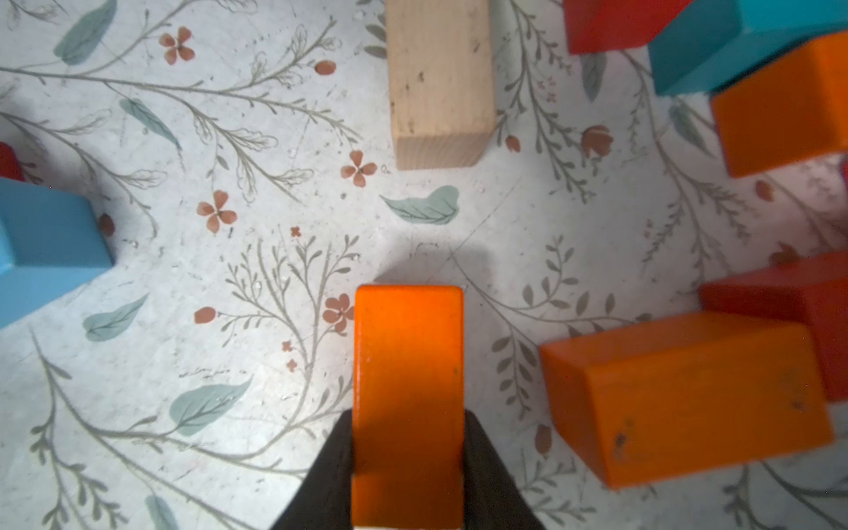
Prompt: Straight-line distance, gripper fingertips to the orange block at (x=409, y=367)? A rough figure will do.
Response: 1 inch

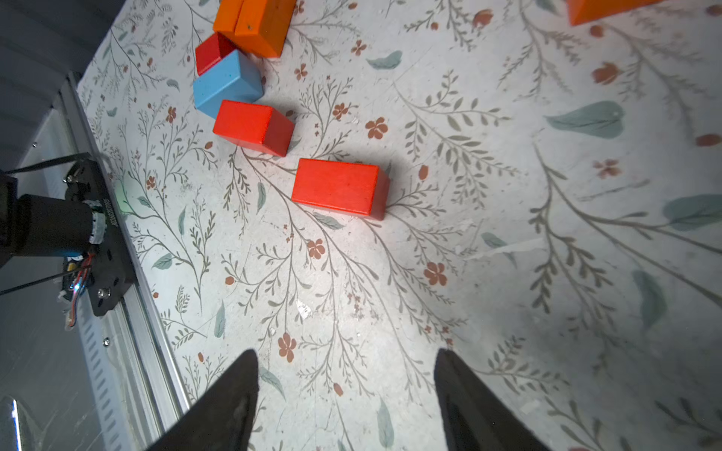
Prompt: Straight-line distance, gripper fingertips to the lone red block? A rough figure will do.
Response: 4 inches

